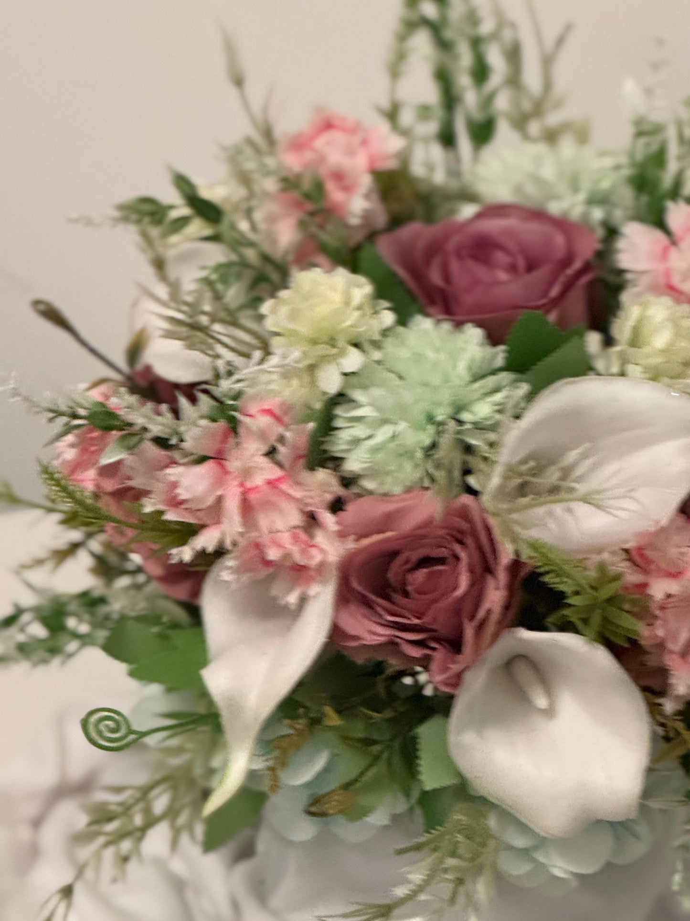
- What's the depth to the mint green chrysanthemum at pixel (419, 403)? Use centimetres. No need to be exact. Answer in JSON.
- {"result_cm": 43}
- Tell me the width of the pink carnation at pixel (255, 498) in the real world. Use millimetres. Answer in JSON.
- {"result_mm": 60}
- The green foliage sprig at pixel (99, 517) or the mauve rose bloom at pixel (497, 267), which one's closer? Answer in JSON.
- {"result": "green foliage sprig"}
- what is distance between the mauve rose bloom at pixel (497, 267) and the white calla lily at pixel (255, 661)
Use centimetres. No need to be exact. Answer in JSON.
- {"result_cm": 20}
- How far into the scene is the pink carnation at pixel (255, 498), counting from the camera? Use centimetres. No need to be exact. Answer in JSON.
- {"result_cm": 41}
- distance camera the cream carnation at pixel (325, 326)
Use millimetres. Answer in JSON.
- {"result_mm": 432}
